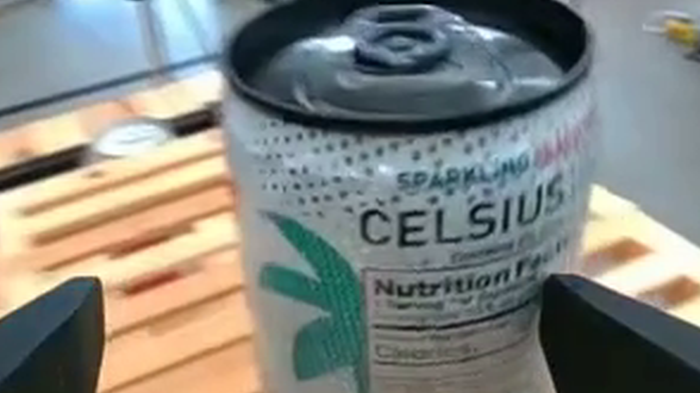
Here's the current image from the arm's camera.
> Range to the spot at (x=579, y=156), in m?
0.11
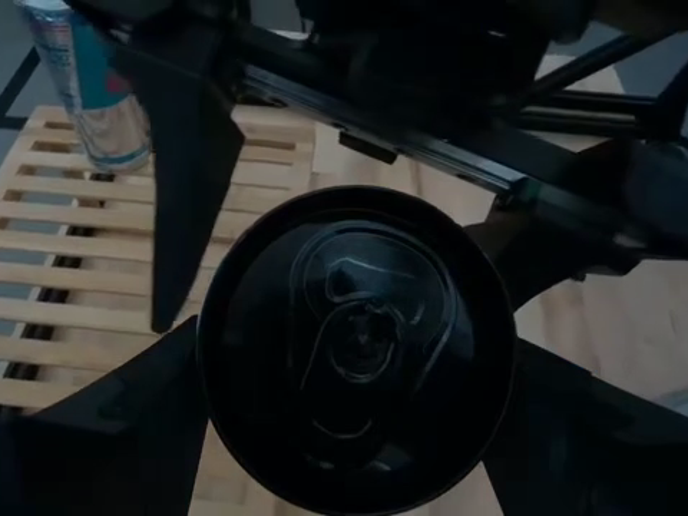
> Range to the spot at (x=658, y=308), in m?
0.56
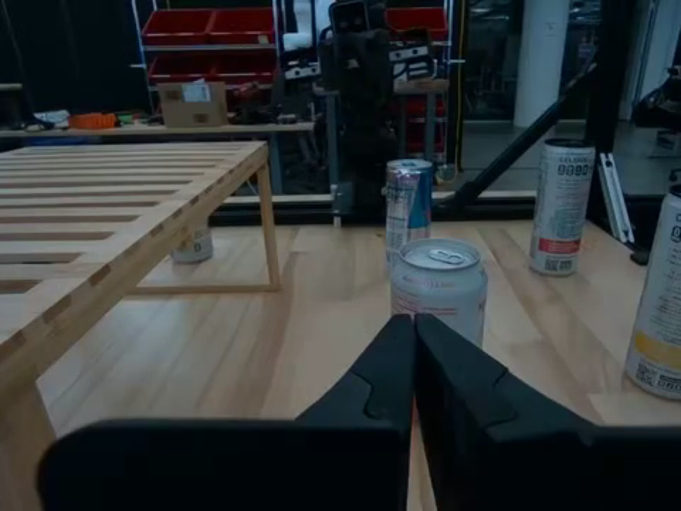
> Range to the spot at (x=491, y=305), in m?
0.48
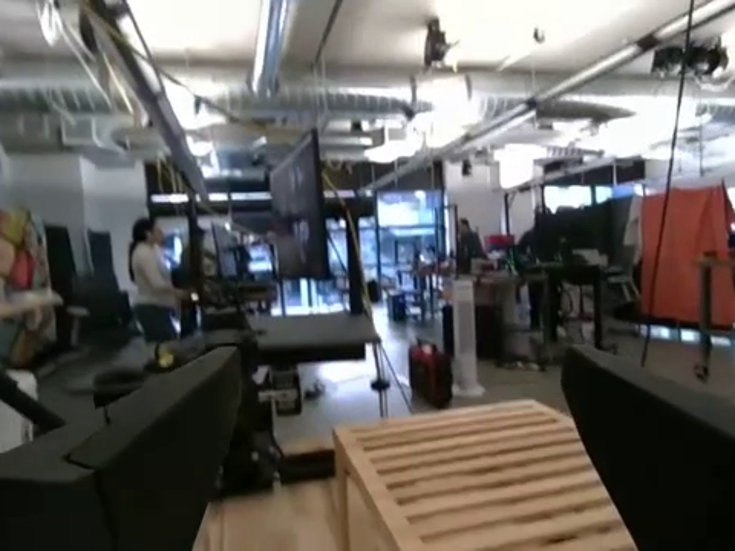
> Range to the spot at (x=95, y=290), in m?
4.42
